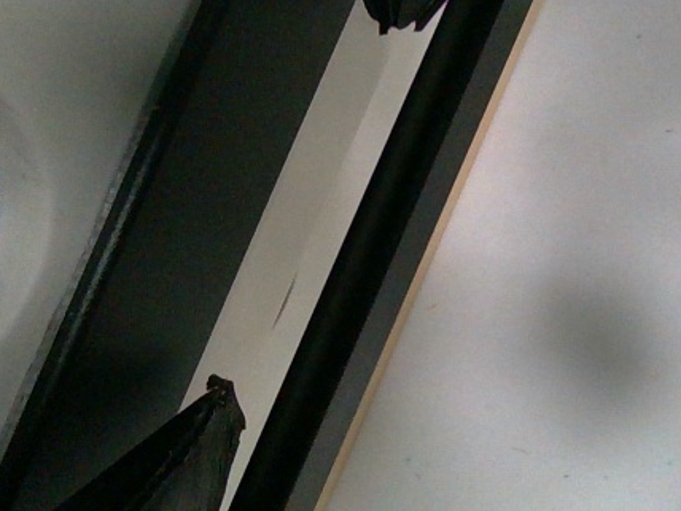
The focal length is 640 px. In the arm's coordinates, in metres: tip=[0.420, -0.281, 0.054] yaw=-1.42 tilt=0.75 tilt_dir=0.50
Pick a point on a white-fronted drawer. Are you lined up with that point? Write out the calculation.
White-fronted drawer: at (62, 29)
Going straight down, the gripper lands at: (554, 383)
Error right in the image ≈ -0.039 m
Error up in the image ≈ 0.041 m
Image right, in the arm's axes = (cos(yaw), sin(yaw)) = (cos(-1.42), sin(-1.42)) = (0.150, -0.989)
Image up, in the arm's axes = (-sin(yaw), cos(yaw)) = (0.989, 0.150)
Move = error right × image right + error up × image up = -0.039 × (0.150, -0.989) + 0.041 × (0.989, 0.150) = (0.035, 0.045) m
Goal = tip + move = (0.420, -0.281) + (0.035, 0.045) = (0.455, -0.236) m
Distance to move = √(0.035² + 0.045²) = 0.057 m
Lined up (within 0.02 m)? 0.057 ≥ 0.02, so no
